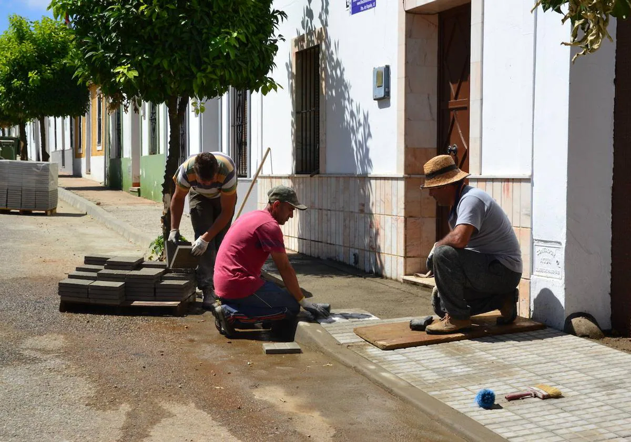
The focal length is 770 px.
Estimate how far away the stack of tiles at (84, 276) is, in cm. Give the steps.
Edge pixels: (68, 274), (97, 277)
True span ≈ 27.6 cm
Span in pixels = √((97 - 68)² + (277 - 274)²) = 29 px
Depth = focal length × true span / span in pixels = 770 × 27.6 / 29 = 732.8 cm
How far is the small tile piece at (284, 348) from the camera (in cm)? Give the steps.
Edge pixels: (262, 348), (300, 347)
True span ≈ 29.1 cm
Span in pixels = √((300 - 262)² + (348 - 347)²) = 38 px
Depth = focal length × true span / span in pixels = 770 × 29.1 / 38 = 589.7 cm
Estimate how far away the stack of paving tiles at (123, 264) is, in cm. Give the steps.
Edge pixels: (105, 262), (141, 263)
True span ≈ 34.7 cm
Span in pixels = √((141 - 105)² + (263 - 262)²) = 36 px
Depth = focal length × true span / span in pixels = 770 × 34.7 / 36 = 742.2 cm
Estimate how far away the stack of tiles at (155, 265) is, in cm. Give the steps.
Edge pixels: (141, 263), (167, 265)
True span ≈ 25.2 cm
Span in pixels = √((167 - 141)² + (265 - 263)²) = 26 px
Depth = focal length × true span / span in pixels = 770 × 25.2 / 26 = 746.3 cm
